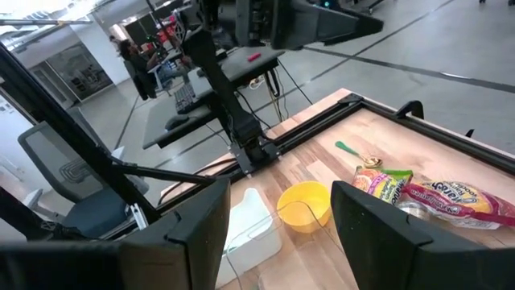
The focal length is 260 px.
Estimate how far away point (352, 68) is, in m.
3.118
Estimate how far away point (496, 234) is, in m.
0.406
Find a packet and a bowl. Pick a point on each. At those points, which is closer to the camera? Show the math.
Packet: pixel (455, 200), depth ≈ 40.5 cm
Bowl: pixel (298, 216), depth ≈ 55.6 cm
Depths: 40.5 < 55.6
Answer: packet
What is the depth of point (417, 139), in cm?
62.6
